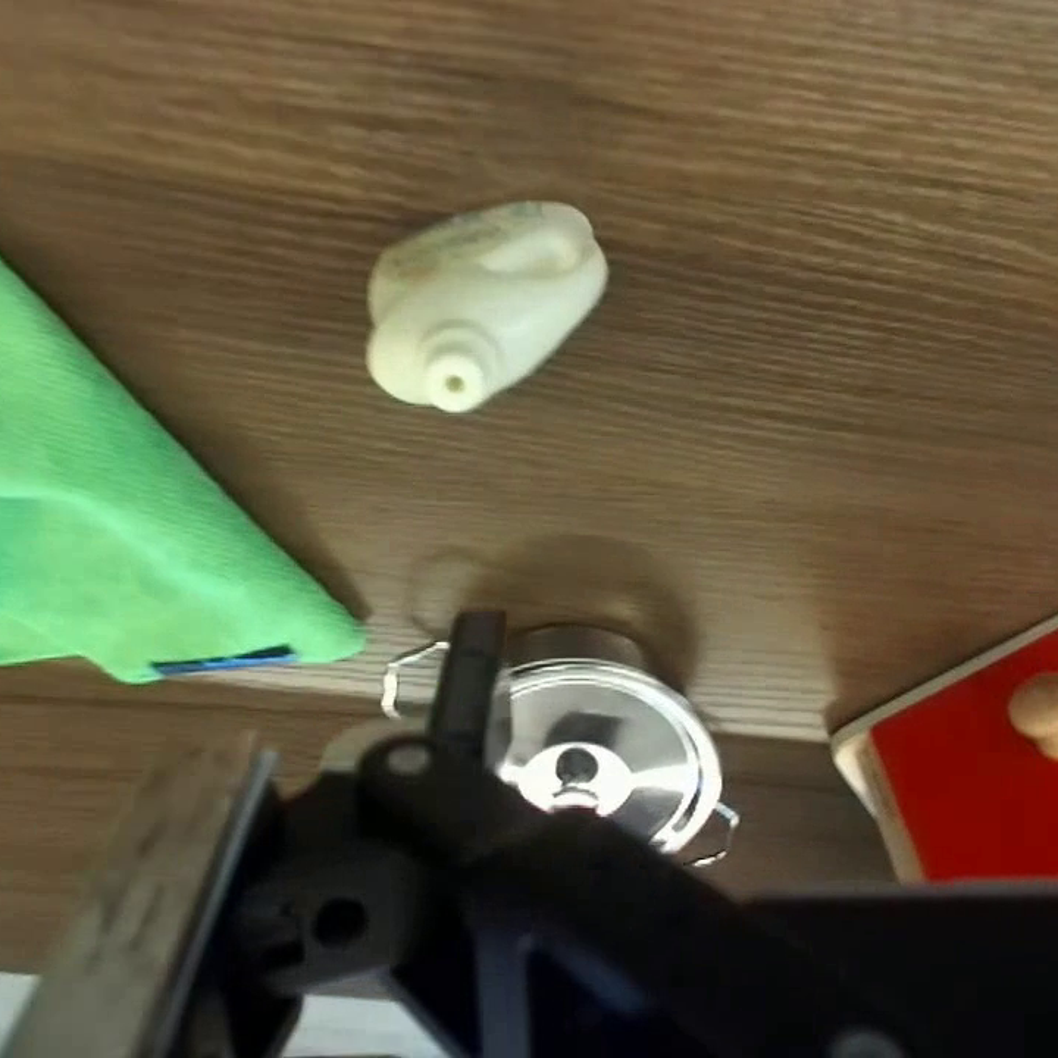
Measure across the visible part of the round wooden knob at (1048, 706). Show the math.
Actual size ≈ 2.7 cm
Endpoints: (1044, 673), (1055, 758)
Size in the image = √((1055 - 1044)² + (758 - 673)²) = 86 px
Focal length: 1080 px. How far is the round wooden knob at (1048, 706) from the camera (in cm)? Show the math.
Distance from the camera = focal length × actual size / size in the image = 1080 × 2.7 / 86 = 33.9 cm
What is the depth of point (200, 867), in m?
0.09
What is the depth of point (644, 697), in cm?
35.3
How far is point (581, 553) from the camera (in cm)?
36.2
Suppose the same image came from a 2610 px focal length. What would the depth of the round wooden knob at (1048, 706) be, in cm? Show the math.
Distance from the camera = focal length × actual size / size in the image = 2610 × 2.7 / 86 = 81.9 cm
